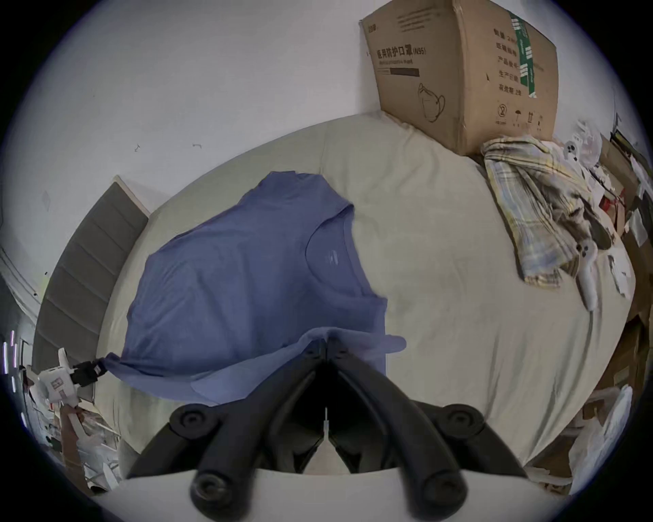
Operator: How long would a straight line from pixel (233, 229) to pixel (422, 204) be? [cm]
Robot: 40.1 centimeters.
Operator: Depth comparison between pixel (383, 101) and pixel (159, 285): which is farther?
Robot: Pixel (383, 101).
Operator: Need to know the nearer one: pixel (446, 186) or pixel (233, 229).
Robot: Pixel (446, 186).
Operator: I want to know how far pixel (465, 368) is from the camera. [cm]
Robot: 15.8 centimeters.
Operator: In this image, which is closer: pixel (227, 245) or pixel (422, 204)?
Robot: Pixel (422, 204).
